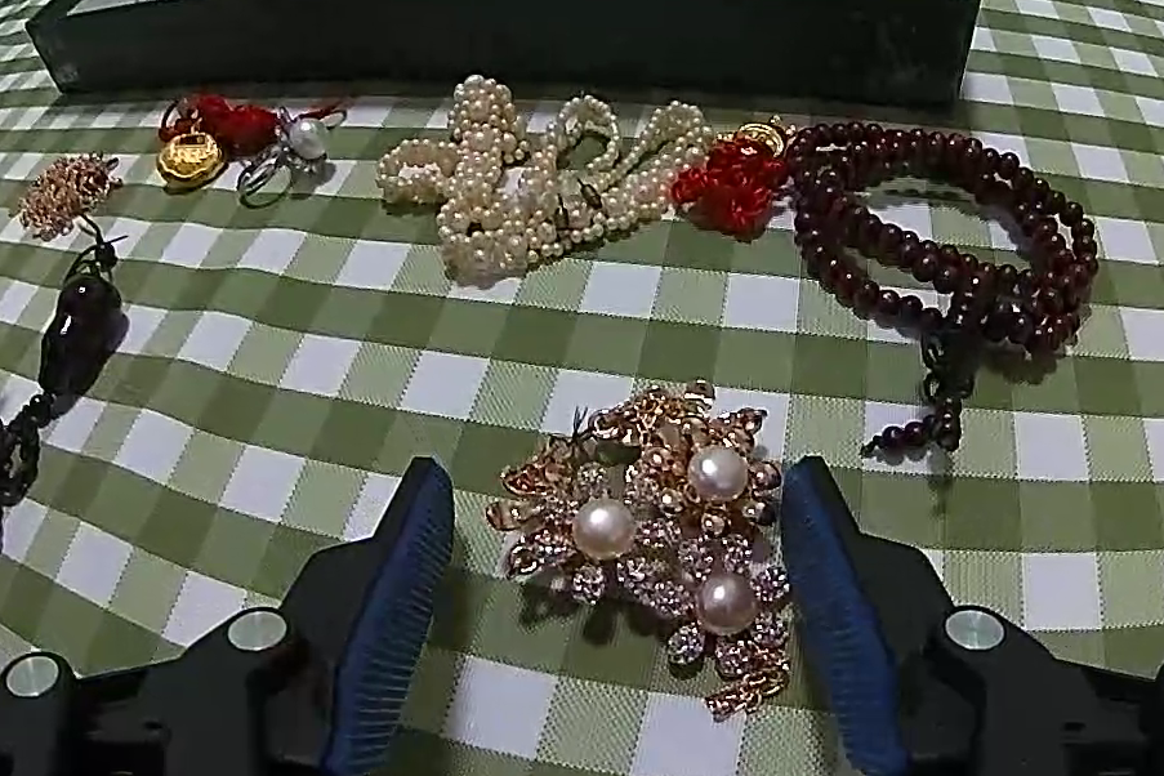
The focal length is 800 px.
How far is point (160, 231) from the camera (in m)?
0.190
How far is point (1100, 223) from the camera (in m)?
0.163
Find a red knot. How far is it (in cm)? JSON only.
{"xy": [730, 191], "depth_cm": 16.8}
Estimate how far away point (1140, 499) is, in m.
0.116
